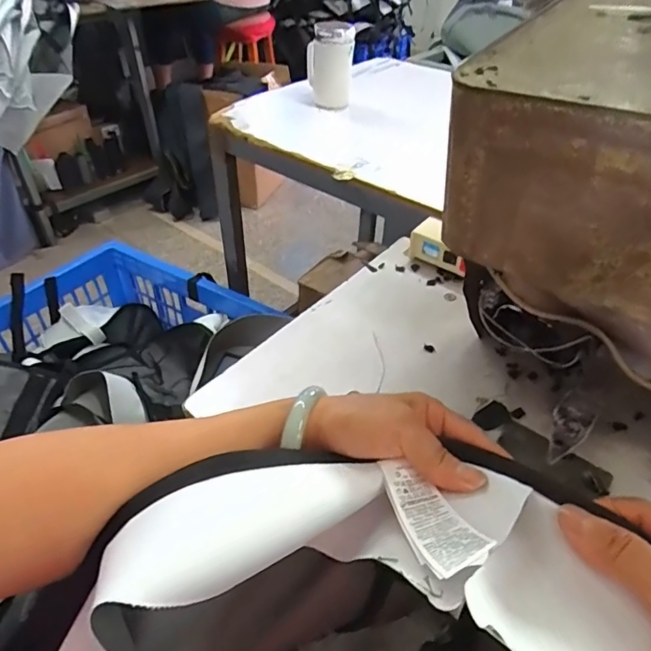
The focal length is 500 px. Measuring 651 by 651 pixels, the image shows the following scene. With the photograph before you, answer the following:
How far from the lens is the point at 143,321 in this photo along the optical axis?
1220 mm

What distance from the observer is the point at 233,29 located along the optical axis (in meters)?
2.394

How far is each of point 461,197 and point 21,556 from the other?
1.017 feet

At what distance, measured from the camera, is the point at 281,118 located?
3.392ft

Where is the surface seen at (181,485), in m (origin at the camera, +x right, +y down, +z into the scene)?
(-0.080, 0.088, 0.275)

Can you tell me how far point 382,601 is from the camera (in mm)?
317

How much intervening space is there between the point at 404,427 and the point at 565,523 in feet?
0.320

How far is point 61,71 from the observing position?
4.844 feet

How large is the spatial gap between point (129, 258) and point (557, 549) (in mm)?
1114

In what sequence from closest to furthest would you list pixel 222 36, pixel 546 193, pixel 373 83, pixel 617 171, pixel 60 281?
1. pixel 617 171
2. pixel 546 193
3. pixel 60 281
4. pixel 373 83
5. pixel 222 36

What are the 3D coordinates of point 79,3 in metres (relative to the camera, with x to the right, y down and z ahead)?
(-0.748, -0.980, 1.512)

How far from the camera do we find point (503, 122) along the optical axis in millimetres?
242

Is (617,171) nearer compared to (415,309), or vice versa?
(617,171)

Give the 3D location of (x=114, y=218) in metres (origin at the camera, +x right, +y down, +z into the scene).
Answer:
(-0.854, -0.433, 2.013)

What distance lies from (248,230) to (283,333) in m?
1.729

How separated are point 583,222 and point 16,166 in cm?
194.1

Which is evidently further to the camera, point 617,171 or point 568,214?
point 568,214

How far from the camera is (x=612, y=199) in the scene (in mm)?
229

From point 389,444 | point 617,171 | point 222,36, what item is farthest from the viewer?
point 222,36

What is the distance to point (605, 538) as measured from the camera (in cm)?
25.1

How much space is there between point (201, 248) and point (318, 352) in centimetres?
150.7

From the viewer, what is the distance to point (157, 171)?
2.032 meters

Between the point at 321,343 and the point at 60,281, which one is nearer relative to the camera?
the point at 321,343
